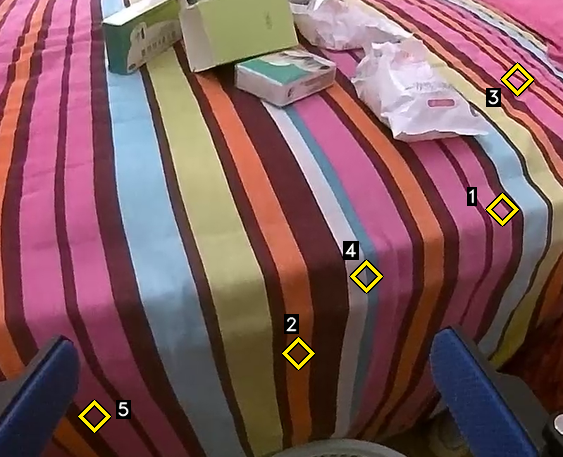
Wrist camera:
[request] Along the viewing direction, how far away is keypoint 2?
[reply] ~273 millimetres
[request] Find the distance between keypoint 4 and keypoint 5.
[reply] ~198 millimetres
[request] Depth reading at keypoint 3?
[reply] ~424 millimetres
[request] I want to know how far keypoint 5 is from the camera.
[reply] ~249 millimetres
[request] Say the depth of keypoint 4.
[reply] ~258 millimetres
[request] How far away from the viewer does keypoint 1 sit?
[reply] ~291 millimetres
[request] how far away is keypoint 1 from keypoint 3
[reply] ~233 millimetres
